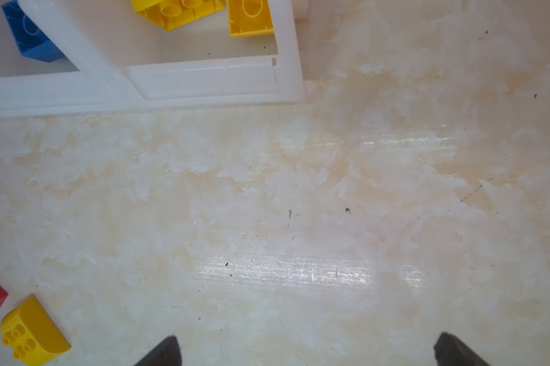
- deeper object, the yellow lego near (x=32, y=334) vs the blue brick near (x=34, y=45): yellow lego
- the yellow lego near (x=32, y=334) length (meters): 0.058
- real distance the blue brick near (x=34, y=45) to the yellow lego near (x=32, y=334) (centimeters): 24.4
